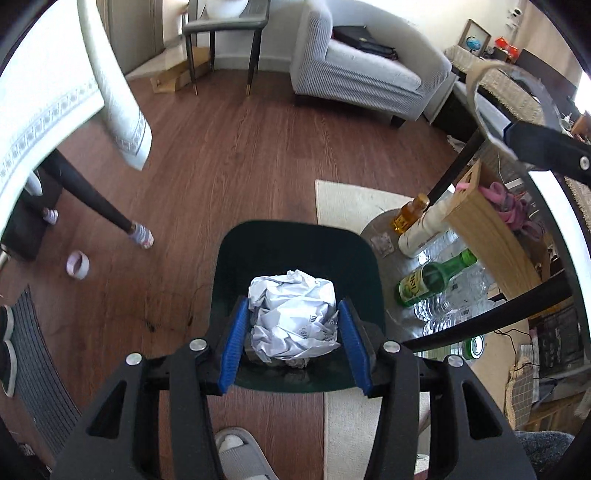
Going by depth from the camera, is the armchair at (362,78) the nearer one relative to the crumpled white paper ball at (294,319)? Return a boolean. False
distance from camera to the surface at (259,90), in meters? ~1.038 meters
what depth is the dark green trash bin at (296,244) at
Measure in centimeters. ~36.3 centimeters
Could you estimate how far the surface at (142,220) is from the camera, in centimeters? ~58.2 centimeters
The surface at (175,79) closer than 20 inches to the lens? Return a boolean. False
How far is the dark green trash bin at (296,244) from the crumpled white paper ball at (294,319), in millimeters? ~261 millimeters
